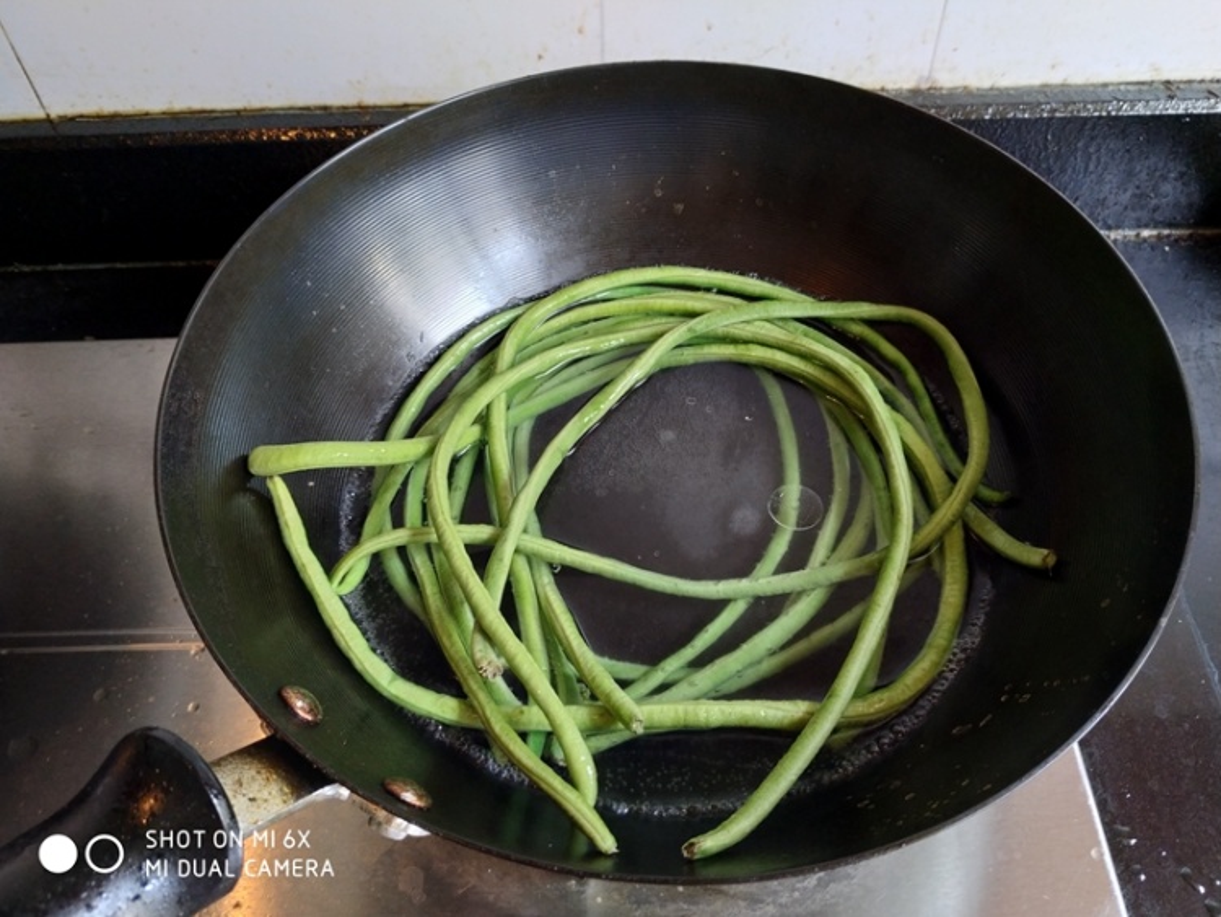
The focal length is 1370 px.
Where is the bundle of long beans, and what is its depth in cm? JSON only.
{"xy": [542, 632], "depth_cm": 39.3}
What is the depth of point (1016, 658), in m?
0.383
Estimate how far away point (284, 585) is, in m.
0.390
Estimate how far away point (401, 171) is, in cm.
43.7
